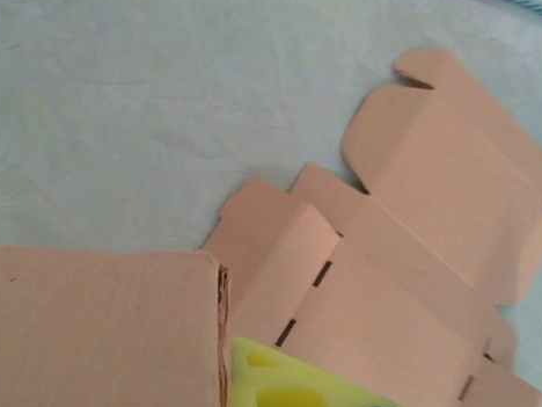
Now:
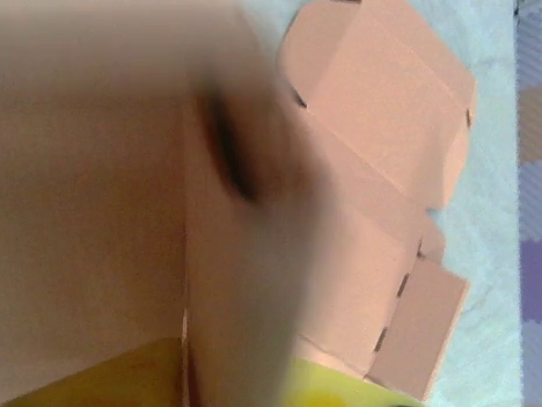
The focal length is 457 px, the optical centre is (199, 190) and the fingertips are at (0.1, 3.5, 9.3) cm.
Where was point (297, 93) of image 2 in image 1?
[359, 180]
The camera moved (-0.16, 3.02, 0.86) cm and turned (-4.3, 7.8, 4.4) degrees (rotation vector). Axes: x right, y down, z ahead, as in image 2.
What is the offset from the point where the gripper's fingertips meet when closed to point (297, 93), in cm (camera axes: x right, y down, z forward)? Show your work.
Match in image 1: (359, 180)
Lens distortion: small
With the camera's turn undone = (359, 180) rotated by (4.3, -7.8, -4.4) degrees = (290, 137)
Parallax in y = 137 - 93 = 44 px
Pixels from centre = 137 - 190 = -53 px
Depth = (focal length * move down - pixels from centre * move ahead) / parallax = (457 * 3.02 - (-53) * 0.86) / 44 = (1380.14 - (-45.58)) / 44 = 1425.72 / 44 = 32.4 cm
Right of the camera = (x - centre x) * depth / focal length = (297 - 199) * 32.4 / 457 = 6.9 cm
Down from the camera = (y - centre y) * depth / focal length = (93 - 190) * 32.4 / 457 = -6.9 cm
Offset = (right, down, depth) - fingertips = (6.9, -6.9, 32.4) - (0.1, 3.5, 9.3) = (6.8, -10.4, 23.1) cm
Between the fingers? no
